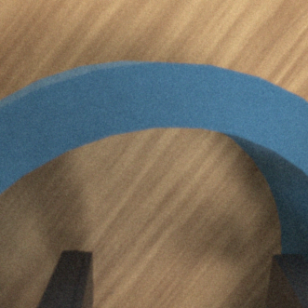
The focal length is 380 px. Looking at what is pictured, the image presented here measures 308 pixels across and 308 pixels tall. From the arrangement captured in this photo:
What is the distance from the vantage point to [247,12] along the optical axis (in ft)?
0.26

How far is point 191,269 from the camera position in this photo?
9.1cm

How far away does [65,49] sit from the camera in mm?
72

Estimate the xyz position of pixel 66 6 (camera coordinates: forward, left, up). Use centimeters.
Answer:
(7.0, 1.6, 2.7)

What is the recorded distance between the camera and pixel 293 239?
0.09 metres

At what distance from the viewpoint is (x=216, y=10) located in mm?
78

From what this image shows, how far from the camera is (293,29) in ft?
0.28

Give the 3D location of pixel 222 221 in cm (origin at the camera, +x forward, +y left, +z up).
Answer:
(9.1, -1.6, -1.6)

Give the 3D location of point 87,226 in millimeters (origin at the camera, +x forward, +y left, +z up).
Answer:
(82, 14, -15)

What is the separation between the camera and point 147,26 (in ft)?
0.25

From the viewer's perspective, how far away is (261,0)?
0.08 m

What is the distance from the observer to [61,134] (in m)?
0.05
